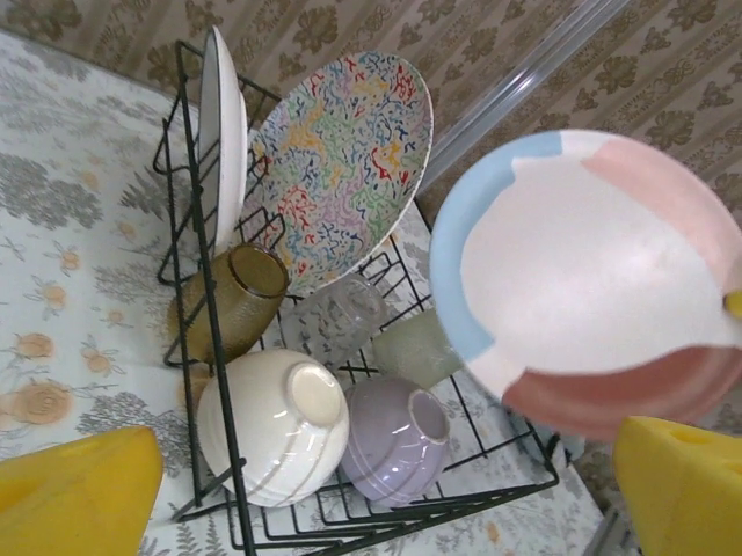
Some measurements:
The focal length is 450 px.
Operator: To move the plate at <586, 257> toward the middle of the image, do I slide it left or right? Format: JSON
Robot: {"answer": "left"}
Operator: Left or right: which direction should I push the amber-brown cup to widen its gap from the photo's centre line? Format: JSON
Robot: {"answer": "left"}
